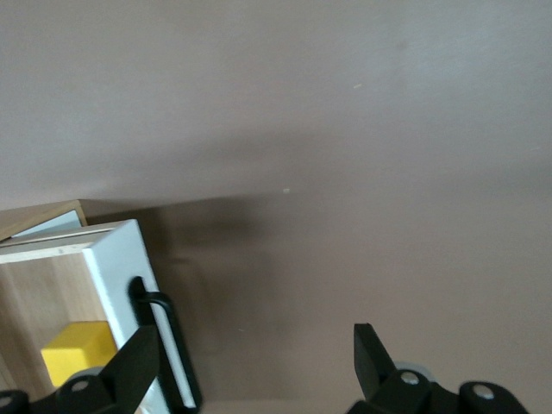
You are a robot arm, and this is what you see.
Prompt: Is the yellow block right of the gripper or left of it? Answer in a sentence.
Response: It's left for the yellow block.

Prompt: Give me the range from the camera to the yellow block. Tell me briefly.
Response: About 35.4 centimetres.

Prompt: My camera shows the yellow block; should I move up or down in this frame to point straight at it? Answer in a sentence.
Response: Go down.

